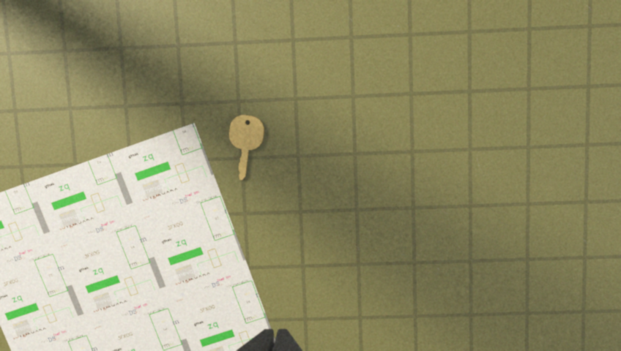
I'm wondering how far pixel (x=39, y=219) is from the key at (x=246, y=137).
~179 mm
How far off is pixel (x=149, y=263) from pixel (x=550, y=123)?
~330 mm
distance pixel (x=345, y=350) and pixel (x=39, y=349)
~251 mm
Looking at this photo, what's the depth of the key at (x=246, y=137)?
~393 mm
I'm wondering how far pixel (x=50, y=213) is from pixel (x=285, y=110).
~205 mm
